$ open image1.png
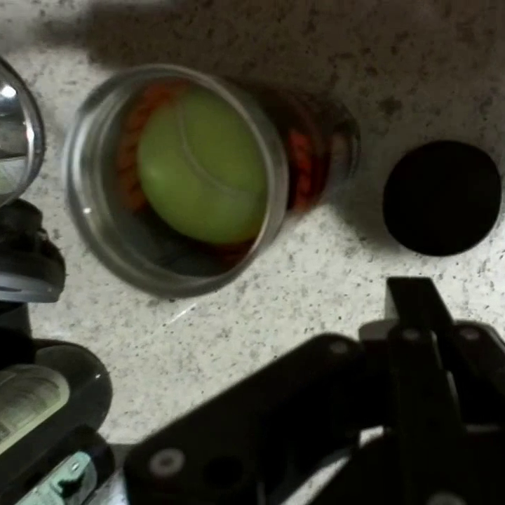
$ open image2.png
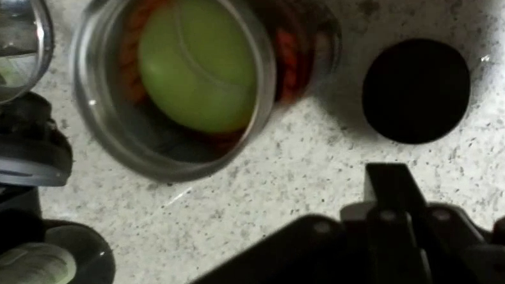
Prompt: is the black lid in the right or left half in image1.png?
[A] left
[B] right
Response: [B]

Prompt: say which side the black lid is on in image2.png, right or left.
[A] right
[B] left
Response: [A]

